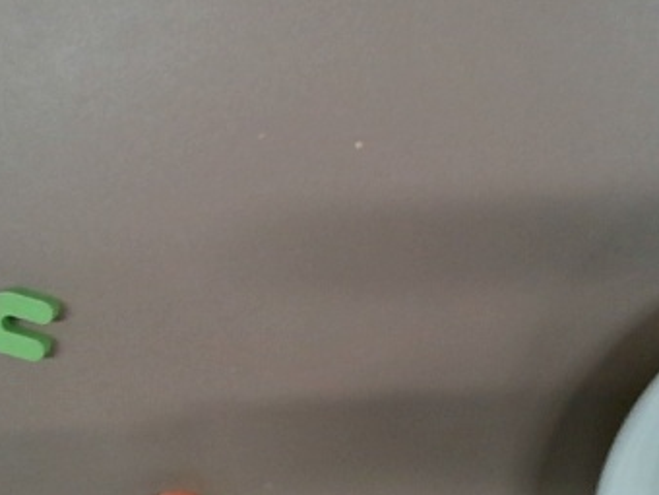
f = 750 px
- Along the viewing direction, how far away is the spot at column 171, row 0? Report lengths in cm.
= 25.0
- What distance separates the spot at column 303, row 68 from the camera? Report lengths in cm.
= 25.6
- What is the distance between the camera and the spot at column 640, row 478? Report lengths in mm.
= 275
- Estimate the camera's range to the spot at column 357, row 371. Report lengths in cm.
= 27.5
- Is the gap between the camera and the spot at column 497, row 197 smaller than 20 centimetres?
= no
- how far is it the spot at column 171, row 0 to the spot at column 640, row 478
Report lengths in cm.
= 23.6
